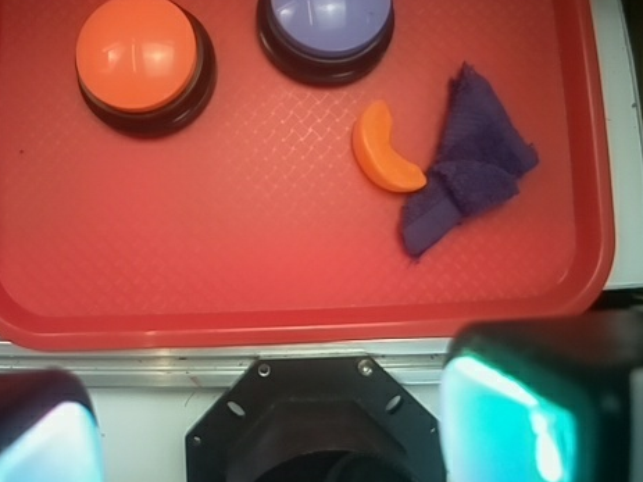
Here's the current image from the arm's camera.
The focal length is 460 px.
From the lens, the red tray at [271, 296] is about 28.6 centimetres away.
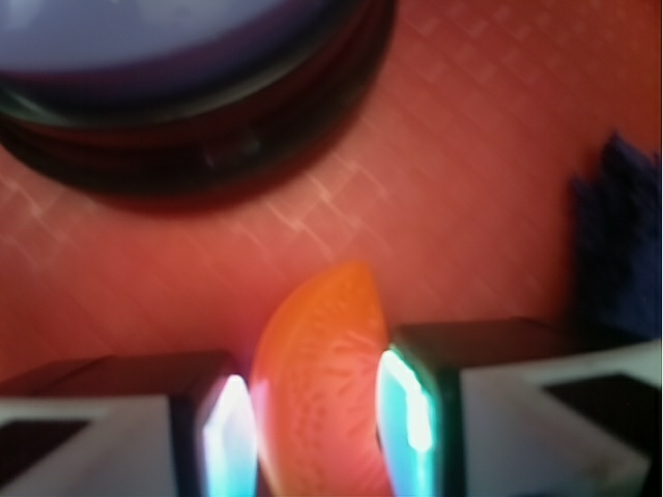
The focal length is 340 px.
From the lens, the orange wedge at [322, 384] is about 5.4 centimetres away.
